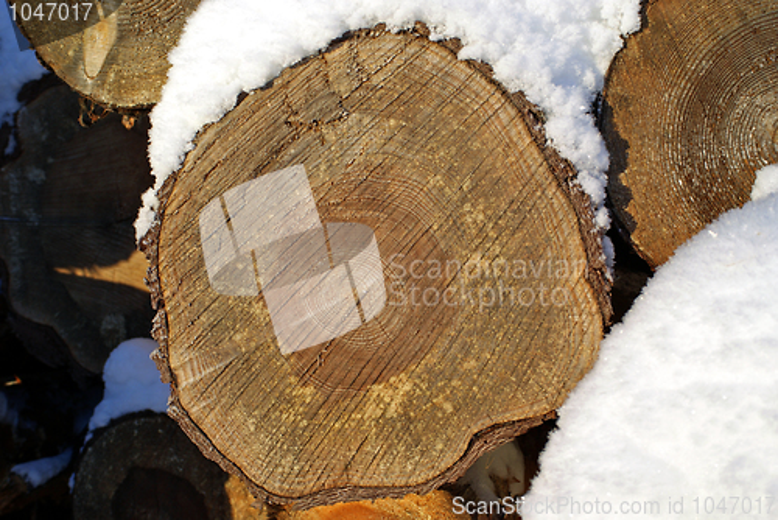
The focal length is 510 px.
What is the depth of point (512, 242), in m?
0.369
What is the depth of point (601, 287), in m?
0.362
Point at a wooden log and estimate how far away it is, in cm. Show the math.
Location: (389, 276)
Endpoints: (226, 467), (506, 94)
Apparent span = sqrt((506 - 226)^2 + (467 - 94)^2) = 466 px
Real span: about 35.0 cm
Distance = focal length * real span / apparent span = 510 * 35.0 / 466 = 38.3 cm
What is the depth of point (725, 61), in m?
0.413
